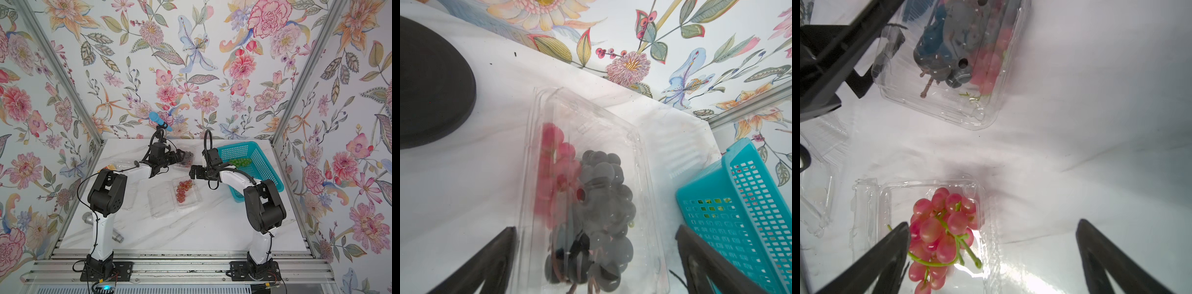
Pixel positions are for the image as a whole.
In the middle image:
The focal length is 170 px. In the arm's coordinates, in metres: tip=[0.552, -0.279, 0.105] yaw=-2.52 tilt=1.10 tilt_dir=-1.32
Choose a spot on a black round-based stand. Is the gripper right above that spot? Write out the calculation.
Black round-based stand: at (415, 89)
Going straight down, the gripper lands at: (544, 238)
Error right in the image ≈ -0.124 m
Error up in the image ≈ 0.093 m
Image right, in the arm's axes = (cos(yaw), sin(yaw)) = (cos(-2.52), sin(-2.52)) = (-0.813, -0.582)
Image up, in the arm's axes = (-sin(yaw), cos(yaw)) = (0.582, -0.813)
Move = error right × image right + error up × image up = -0.124 × (-0.813, -0.582) + 0.093 × (0.582, -0.813) = (0.155, -0.003) m
New position = tip + move = (0.552, -0.279) + (0.155, -0.003) = (0.707, -0.282) m
Distance to move = √(0.155² + (-0.003)²) = 0.155 m
Lined up (within 0.02 m)? 0.155 ≥ 0.02, so no
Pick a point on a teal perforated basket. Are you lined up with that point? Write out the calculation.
Teal perforated basket: at (747, 229)
Going straight down, the gripper lands at: (544, 238)
Error right in the image ≈ 0.236 m
Error up in the image ≈ 0.010 m
Image right, in the arm's axes = (cos(yaw), sin(yaw)) = (cos(-2.52), sin(-2.52)) = (-0.813, -0.582)
Image up, in the arm's axes = (-sin(yaw), cos(yaw)) = (0.582, -0.813)
Move = error right × image right + error up × image up = 0.236 × (-0.813, -0.582) + 0.010 × (0.582, -0.813) = (-0.186, -0.145) m
New position = tip + move = (0.552, -0.279) + (-0.186, -0.145) = (0.366, -0.424) m
Distance to move = √((-0.186)² + (-0.145)²) = 0.236 m
Lined up (within 0.02 m)? 0.236 ≥ 0.02, so no
